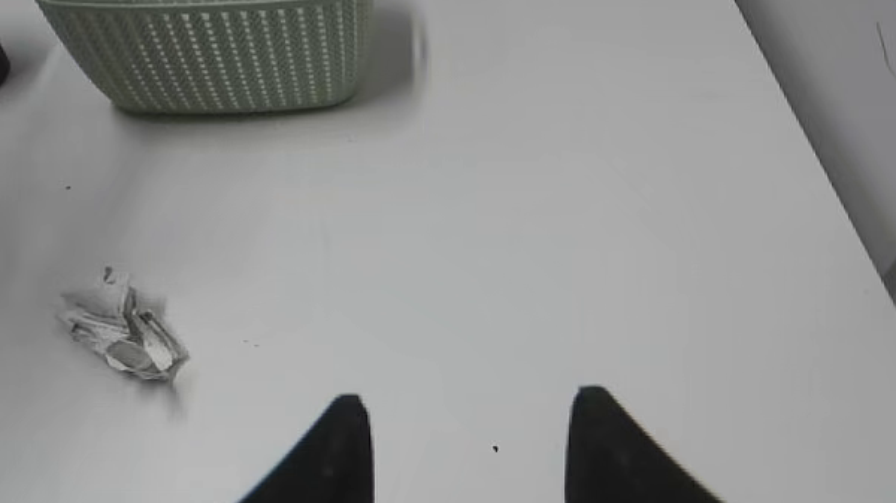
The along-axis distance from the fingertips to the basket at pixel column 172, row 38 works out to 37.4 centimeters.
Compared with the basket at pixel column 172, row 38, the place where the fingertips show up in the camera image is lower.
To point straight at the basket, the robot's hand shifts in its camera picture up.
